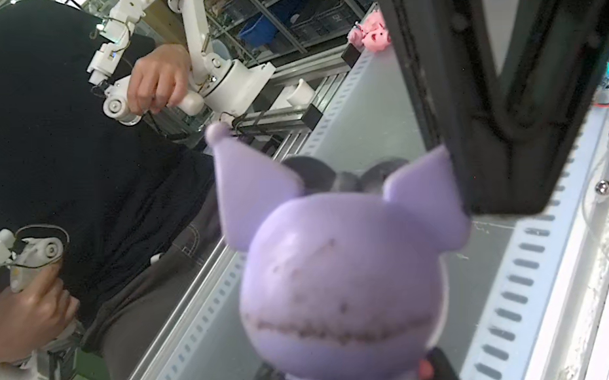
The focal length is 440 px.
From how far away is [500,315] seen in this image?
0.28 metres

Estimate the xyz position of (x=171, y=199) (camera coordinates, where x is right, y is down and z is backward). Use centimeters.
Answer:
(-24.3, 0.8, -87.4)

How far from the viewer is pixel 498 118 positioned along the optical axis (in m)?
0.07

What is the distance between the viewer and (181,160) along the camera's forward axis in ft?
3.05

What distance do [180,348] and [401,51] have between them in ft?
1.81

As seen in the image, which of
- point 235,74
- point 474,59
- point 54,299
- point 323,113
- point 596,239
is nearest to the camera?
point 474,59

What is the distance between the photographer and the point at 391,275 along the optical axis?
0.07 meters

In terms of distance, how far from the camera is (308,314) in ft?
0.23

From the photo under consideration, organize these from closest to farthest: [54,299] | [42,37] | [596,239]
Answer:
[596,239]
[54,299]
[42,37]

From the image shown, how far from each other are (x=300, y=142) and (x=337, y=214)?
59.9 cm

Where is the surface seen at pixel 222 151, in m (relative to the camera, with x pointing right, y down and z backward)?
(-0.015, -0.007, -0.083)

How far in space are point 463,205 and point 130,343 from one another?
74.8 cm

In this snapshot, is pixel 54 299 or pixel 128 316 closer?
pixel 54 299

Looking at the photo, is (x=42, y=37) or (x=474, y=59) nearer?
(x=474, y=59)

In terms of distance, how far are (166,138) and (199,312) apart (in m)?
0.45

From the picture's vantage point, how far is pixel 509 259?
296 mm

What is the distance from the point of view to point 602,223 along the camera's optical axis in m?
0.26

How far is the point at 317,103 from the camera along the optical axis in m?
0.72

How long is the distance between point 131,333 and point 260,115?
0.38 metres

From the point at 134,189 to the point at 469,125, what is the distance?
844 millimetres

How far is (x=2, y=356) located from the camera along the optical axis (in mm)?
721

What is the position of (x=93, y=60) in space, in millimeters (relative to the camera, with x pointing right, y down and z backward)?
(-348, -208, -756)
